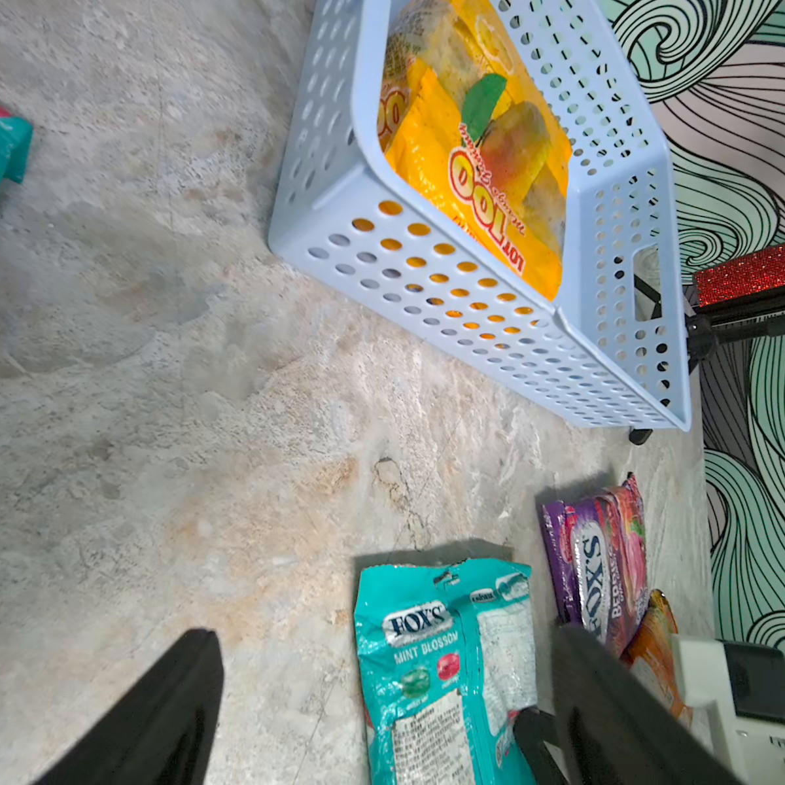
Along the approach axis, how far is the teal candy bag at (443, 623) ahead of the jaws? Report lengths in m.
0.096 meters
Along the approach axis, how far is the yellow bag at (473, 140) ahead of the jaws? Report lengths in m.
0.207 meters
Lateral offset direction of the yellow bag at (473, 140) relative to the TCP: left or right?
right
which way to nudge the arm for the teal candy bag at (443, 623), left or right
right
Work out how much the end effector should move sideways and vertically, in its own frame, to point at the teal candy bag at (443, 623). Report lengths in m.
right: 0.031 meters / down: 0.116 meters
